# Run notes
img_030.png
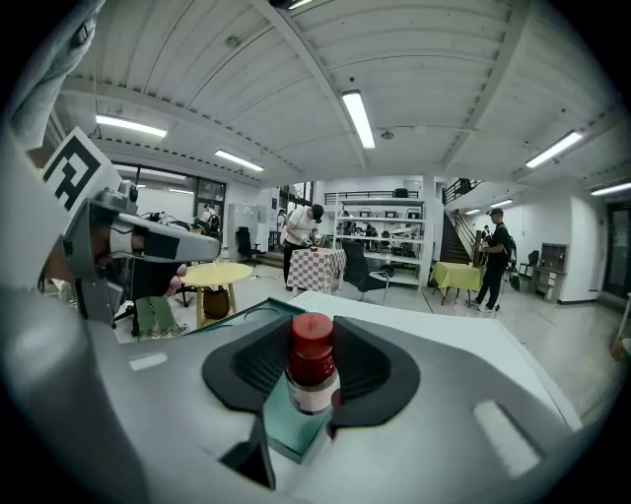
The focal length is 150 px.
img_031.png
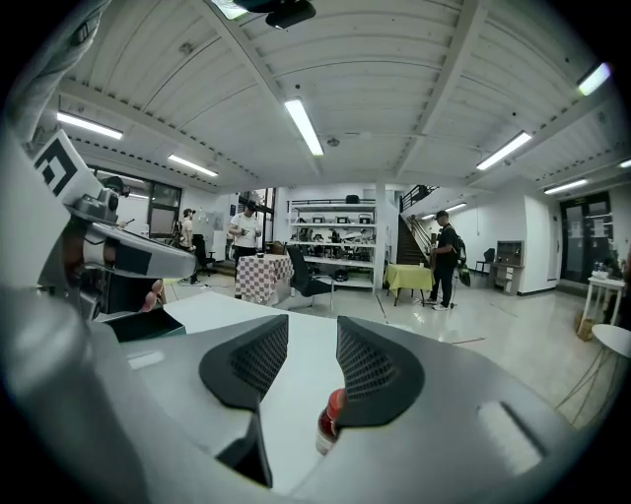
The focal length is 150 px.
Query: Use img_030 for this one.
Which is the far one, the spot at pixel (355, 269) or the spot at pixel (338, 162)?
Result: The spot at pixel (338, 162)
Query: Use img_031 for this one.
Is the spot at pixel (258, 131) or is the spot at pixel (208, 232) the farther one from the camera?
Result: The spot at pixel (208, 232)
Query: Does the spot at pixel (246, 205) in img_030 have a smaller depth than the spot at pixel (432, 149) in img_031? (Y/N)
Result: N
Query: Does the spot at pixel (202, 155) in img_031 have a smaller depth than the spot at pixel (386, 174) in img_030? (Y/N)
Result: Y
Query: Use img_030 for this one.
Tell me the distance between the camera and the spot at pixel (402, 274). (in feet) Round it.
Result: 10 feet
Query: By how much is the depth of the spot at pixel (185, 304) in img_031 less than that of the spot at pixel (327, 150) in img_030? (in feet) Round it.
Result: 8 feet
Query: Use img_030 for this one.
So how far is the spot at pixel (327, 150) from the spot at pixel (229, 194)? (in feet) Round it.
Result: 11 feet
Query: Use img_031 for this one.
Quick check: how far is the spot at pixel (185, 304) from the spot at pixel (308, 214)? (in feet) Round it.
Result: 12 feet
